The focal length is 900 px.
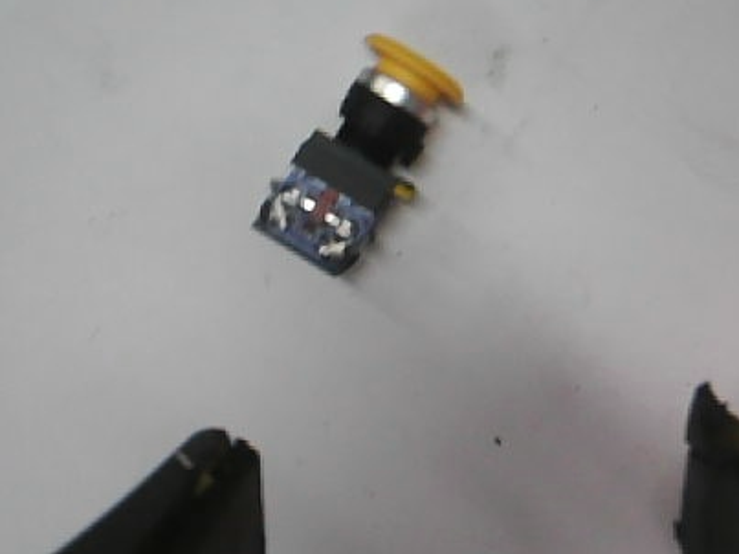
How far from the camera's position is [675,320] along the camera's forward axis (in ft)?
1.038

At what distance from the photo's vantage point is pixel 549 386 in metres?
0.319

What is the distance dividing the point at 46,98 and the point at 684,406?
0.247 meters

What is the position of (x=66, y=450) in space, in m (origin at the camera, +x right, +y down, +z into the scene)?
(-0.103, 0.059, 0.325)

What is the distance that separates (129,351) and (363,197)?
10.1cm

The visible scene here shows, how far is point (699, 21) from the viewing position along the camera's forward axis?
1.020 feet

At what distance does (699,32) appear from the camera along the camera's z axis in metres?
0.311

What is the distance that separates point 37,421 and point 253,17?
6.20 inches

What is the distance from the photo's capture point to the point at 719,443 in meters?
0.100

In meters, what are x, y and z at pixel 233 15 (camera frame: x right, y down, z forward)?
(-0.047, -0.091, 0.317)

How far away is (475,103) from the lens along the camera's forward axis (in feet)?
1.038

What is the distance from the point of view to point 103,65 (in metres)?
0.318

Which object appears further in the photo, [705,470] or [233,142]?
[233,142]

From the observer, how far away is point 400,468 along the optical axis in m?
0.322

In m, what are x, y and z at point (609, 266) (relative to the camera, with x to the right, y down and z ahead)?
(0.086, -0.004, 0.317)

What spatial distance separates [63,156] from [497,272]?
0.509ft

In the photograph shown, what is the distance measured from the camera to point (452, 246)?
319 mm

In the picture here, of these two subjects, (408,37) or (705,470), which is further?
(408,37)

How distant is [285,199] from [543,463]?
0.131 meters

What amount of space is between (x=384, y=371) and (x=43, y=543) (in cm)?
13.0
